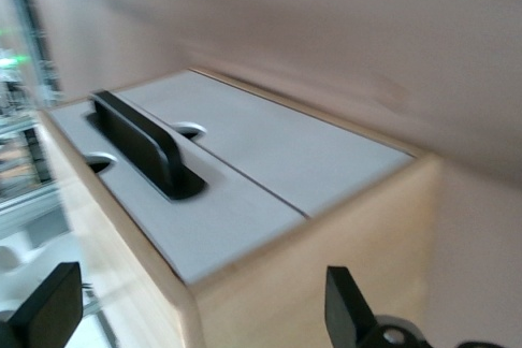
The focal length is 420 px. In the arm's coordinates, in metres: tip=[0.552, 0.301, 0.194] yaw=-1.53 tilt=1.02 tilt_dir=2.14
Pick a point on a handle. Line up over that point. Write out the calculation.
Handle: at (146, 146)
Spot straight below the gripper: (460, 123)
Gap right in the image ~ -0.137 m
Gap up in the image ~ -0.031 m
Image right, in the arm's axes = (cos(yaw), sin(yaw)) = (cos(-1.53), sin(-1.53)) = (0.041, -0.999)
Image up, in the arm's axes = (-sin(yaw), cos(yaw)) = (0.999, 0.041)
Move = gap right * image right + gap up * image up = -0.137 * (0.041, -0.999) + (-0.031) * (0.999, 0.041) = (-0.037, 0.136) m
New position = tip + move = (0.552, 0.301) + (-0.037, 0.136) = (0.515, 0.437) m
Distance to move = sqrt((-0.037)**2 + 0.136**2) = 0.141 m
Lined up before moving (within 0.02 m)? 0.141 >= 0.02, so no
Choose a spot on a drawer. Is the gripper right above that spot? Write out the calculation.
Drawer: at (211, 234)
Spot straight below the gripper: (460, 123)
Gap right in the image ~ -0.044 m
Gap up in the image ~ -0.035 m
Image right, in the arm's axes = (cos(yaw), sin(yaw)) = (cos(-1.53), sin(-1.53)) = (0.041, -0.999)
Image up, in the arm's axes = (-sin(yaw), cos(yaw)) = (0.999, 0.041)
Move = gap right * image right + gap up * image up = -0.044 * (0.041, -0.999) + (-0.035) * (0.999, 0.041) = (-0.037, 0.043) m
New position = tip + move = (0.552, 0.301) + (-0.037, 0.043) = (0.515, 0.344) m
Distance to move = sqrt((-0.037)**2 + 0.043**2) = 0.057 m
Lined up (within 0.02 m)? 0.057 >= 0.02, so no
